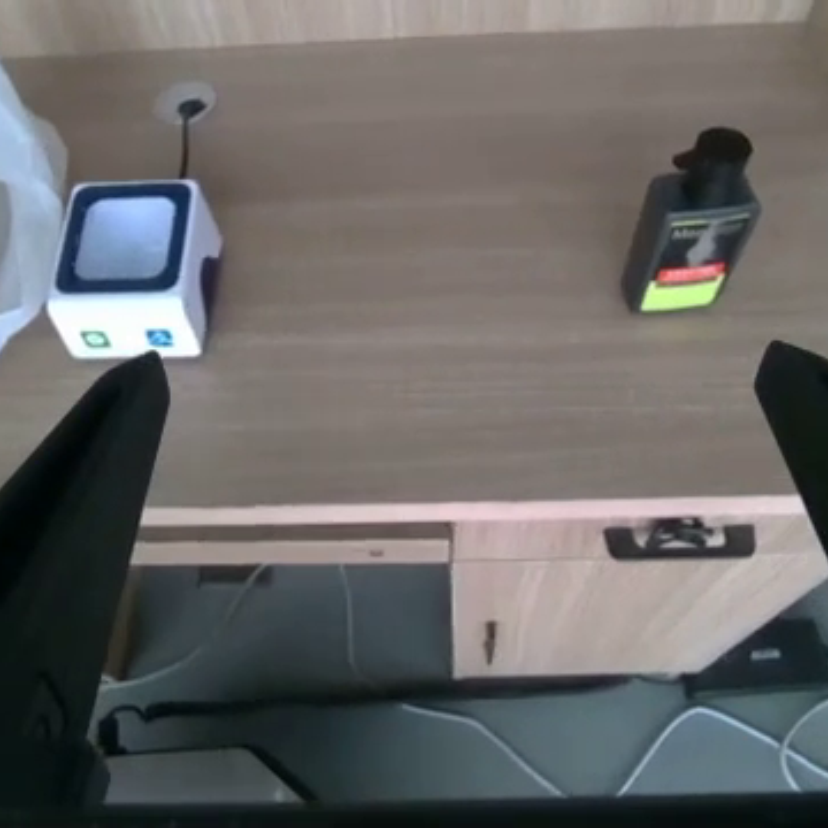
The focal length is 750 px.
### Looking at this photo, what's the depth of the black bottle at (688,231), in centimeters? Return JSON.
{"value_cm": 45.0}

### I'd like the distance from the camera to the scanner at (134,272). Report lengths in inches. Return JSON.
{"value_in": 19.5}

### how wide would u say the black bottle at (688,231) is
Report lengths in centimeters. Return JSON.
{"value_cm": 6.8}

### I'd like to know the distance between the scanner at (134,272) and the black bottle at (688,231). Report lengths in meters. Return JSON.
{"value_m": 0.352}

